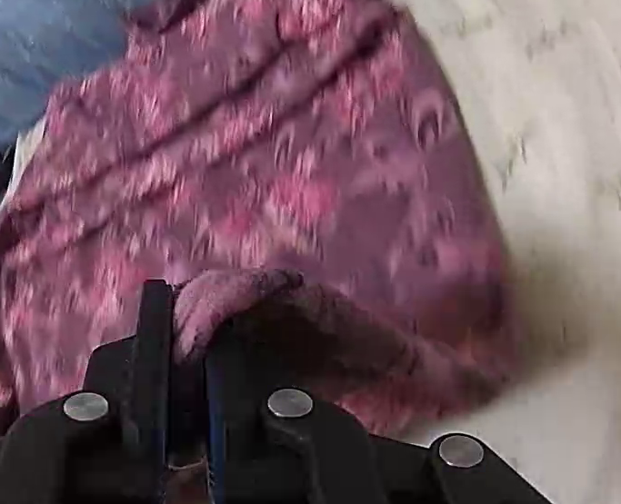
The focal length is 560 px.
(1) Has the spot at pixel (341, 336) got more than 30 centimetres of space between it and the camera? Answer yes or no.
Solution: No
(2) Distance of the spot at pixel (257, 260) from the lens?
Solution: Approximately 27.5 centimetres.
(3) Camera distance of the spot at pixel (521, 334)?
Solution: Around 19.4 centimetres.
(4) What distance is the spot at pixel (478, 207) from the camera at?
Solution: 21.6 centimetres from the camera.
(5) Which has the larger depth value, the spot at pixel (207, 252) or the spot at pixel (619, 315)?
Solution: Probably the spot at pixel (207, 252).
